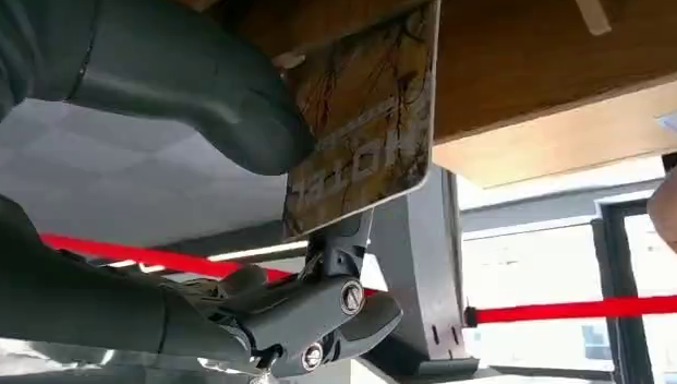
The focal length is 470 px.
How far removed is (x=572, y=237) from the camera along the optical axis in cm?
360.6

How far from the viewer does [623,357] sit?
299.6cm

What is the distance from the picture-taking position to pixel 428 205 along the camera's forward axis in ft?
4.677

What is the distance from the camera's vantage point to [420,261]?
131.0 centimetres

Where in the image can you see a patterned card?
(365, 119)

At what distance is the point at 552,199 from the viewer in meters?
3.471

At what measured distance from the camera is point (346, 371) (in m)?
3.205

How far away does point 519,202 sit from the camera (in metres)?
3.568

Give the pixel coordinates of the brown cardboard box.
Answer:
(616,44)
